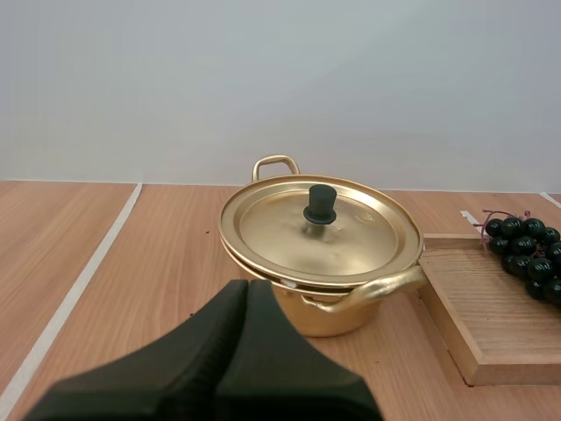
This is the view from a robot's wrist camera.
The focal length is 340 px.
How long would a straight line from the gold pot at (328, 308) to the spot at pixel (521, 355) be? 14.8 centimeters
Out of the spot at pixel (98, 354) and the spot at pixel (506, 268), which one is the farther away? the spot at pixel (506, 268)
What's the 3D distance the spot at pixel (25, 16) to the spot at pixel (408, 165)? 50.0 centimeters
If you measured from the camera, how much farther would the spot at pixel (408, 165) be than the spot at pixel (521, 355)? 25.3 centimeters
